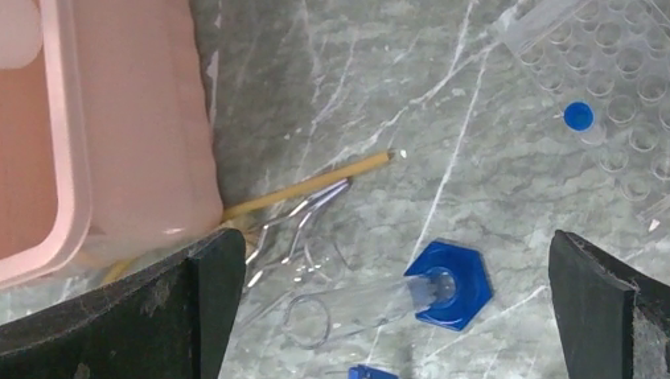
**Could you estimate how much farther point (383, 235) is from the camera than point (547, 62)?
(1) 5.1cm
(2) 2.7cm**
1

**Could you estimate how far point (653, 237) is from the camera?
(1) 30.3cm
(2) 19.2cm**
1

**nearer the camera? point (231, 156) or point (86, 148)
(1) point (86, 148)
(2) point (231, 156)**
1

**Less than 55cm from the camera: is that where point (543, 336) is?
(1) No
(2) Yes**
2

